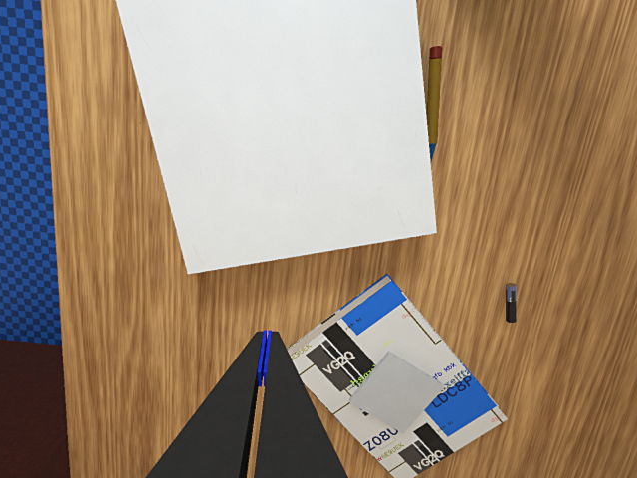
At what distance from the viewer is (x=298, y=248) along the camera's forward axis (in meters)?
0.375

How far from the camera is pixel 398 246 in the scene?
0.451 meters

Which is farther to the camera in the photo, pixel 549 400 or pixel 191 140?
pixel 549 400

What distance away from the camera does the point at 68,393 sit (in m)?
0.482

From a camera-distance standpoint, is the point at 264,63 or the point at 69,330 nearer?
the point at 264,63

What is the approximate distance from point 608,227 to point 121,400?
593 millimetres

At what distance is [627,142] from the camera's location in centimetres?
43.3

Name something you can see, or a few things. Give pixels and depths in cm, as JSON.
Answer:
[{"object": "box", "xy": [284, 123], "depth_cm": 34.5}, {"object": "battery", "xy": [511, 303], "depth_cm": 46.4}, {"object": "book", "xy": [356, 354], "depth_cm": 45.8}, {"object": "marker", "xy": [433, 97], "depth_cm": 40.0}, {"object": "tile", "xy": [396, 392], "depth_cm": 46.6}]

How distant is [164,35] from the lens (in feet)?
1.054

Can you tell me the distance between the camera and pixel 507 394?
50.8 cm

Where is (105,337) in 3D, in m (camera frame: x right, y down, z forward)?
(-0.254, 0.117, 0.464)

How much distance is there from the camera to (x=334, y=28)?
0.327 metres

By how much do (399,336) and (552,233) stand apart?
197 millimetres

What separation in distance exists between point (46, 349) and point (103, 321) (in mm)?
1167

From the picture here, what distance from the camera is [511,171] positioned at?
0.435 metres

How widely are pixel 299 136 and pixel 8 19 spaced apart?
4.206 feet

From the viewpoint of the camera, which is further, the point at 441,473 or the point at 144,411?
the point at 441,473

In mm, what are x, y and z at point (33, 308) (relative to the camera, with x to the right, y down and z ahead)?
(-997, 242, 1344)
